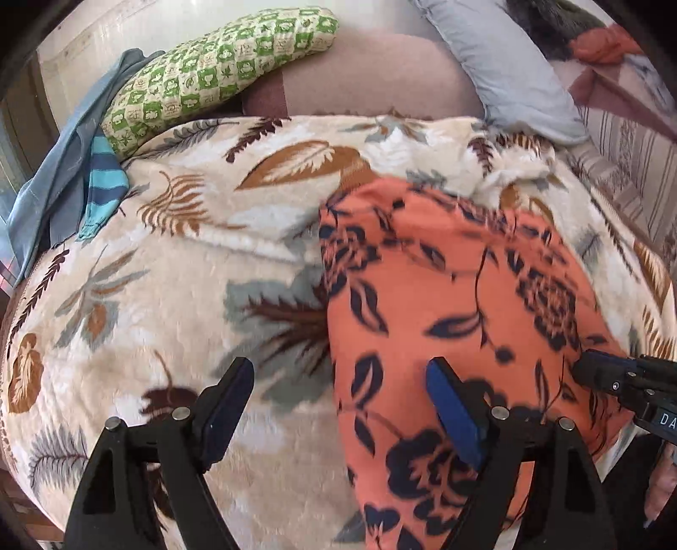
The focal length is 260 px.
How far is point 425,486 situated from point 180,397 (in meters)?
0.17

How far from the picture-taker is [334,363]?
0.453 ft

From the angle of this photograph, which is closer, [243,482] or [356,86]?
[243,482]

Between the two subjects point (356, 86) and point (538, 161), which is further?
point (356, 86)

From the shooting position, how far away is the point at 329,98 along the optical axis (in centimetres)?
42.5

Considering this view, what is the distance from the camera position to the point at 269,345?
18.1cm

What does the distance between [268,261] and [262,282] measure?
2.2cm

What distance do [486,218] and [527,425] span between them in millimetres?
190

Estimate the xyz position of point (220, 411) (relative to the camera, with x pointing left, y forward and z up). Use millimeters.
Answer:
(41, 77, -42)

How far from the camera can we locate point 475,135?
0.36 metres

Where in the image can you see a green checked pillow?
[220, 72]

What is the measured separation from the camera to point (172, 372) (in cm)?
16.2

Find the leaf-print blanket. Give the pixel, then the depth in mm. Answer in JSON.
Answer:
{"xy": [169, 317], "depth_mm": 190}

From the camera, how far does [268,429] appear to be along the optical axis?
0.14m

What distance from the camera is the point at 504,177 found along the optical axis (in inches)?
11.58

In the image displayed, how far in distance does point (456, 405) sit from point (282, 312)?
0.486 feet

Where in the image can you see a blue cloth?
(64, 169)

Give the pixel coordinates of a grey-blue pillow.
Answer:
(499,64)

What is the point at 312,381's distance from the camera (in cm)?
16.3

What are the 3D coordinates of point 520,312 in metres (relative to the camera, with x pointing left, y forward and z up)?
(-0.112, 0.130, -0.013)

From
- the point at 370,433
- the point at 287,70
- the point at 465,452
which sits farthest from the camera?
the point at 287,70
